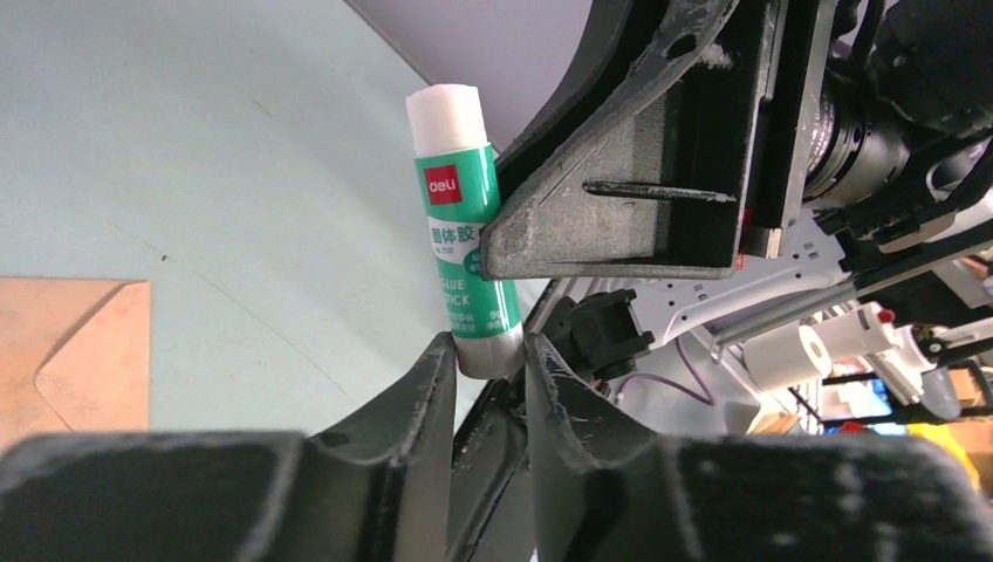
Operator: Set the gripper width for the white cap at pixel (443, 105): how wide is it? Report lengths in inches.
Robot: Approximately 0.7 inches
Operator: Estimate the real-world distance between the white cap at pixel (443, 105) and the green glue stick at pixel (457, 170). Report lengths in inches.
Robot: Approximately 0.6 inches
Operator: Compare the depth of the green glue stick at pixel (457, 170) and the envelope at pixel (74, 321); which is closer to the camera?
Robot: The green glue stick
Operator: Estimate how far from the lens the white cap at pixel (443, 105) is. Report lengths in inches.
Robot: Approximately 4.8 inches
